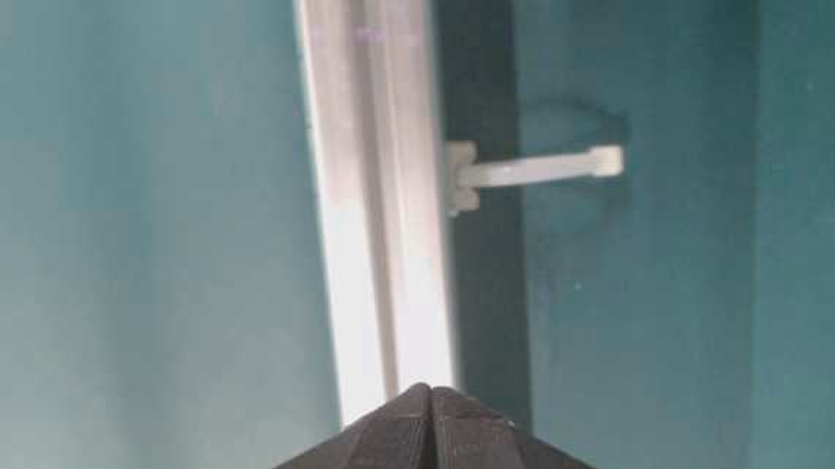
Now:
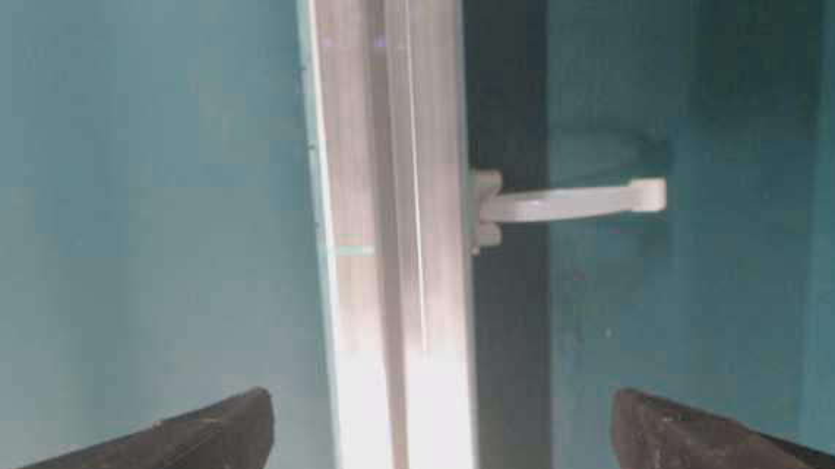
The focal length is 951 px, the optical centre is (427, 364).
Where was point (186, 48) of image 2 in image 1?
[198, 40]
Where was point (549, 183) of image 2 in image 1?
[520, 151]
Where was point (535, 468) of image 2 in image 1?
[516, 408]
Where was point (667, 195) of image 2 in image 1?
[624, 161]
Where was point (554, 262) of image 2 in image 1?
[527, 223]
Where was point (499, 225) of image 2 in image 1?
[475, 190]
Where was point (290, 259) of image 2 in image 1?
[293, 225]
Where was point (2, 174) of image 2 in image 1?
[38, 155]
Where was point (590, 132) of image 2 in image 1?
[555, 106]
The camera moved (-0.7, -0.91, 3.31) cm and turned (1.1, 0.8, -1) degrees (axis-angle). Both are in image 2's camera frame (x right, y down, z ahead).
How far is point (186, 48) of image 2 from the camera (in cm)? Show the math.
Same point in image 1: (198, 40)
Lens distortion: small
Corrected for the turn = (198, 40) rotated by (-1.1, -0.8, 1) degrees = (191, 55)
Shift in y = 55 - 48 = 7 px, too small to triangulate
Depth by eye ~ 23.8 cm
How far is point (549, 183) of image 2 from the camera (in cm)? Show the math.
Same point in image 1: (520, 151)
Lens distortion: small
Corrected for the turn = (520, 151) rotated by (-1.1, -0.8, 1) degrees = (510, 172)
Shift in x = 510 - 549 = -39 px
Pixels from centre = 510 - 427 = 83 px
Depth = (focal length * move right - pixels from centre * move ahead) / shift = (951 * (-0.7) - 83 * 3.31) / (-39) = (-665.7 - 274.73) / (-39) = -940.43 / (-39) = 24.1 cm
